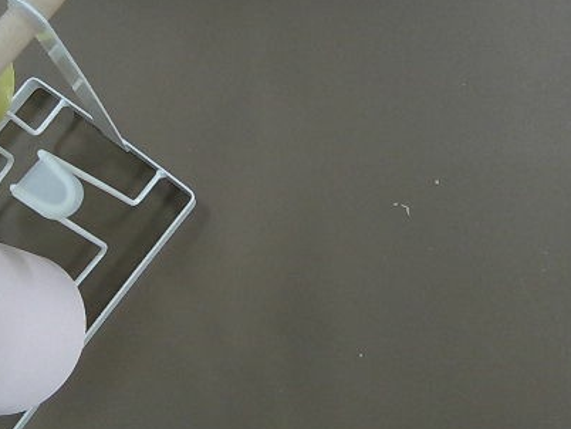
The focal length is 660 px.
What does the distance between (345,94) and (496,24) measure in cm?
11.1

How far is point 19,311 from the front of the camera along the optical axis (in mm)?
250

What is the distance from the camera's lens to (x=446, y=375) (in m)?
0.40

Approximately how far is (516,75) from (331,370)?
22.0cm

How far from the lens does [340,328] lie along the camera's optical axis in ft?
1.30

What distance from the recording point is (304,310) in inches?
15.60

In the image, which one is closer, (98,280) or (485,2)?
(98,280)

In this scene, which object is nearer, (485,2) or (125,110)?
(125,110)

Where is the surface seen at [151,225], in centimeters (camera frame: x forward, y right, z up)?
(39.9, -8.2, -0.7)

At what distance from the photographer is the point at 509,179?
421 mm

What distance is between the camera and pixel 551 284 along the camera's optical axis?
41.0 cm

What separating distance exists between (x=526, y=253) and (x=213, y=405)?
0.21 m

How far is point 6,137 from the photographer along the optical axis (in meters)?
0.40

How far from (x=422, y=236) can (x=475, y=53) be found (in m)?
0.13

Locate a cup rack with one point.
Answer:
(51, 247)

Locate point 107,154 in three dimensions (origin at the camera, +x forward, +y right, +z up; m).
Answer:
(0.406, -0.112, 0.038)

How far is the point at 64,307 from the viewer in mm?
288
